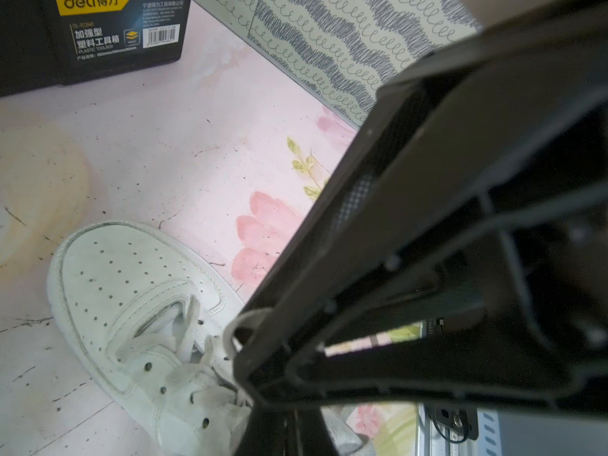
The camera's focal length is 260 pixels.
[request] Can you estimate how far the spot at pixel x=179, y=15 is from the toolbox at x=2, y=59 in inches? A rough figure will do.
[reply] 6 inches
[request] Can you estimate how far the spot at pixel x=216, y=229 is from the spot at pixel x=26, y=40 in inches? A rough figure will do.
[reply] 8 inches
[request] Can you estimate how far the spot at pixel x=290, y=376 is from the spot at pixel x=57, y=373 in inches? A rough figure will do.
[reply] 8 inches
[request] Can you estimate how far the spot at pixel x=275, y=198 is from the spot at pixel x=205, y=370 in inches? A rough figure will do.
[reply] 8 inches
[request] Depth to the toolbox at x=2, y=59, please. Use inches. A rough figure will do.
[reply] 7 inches
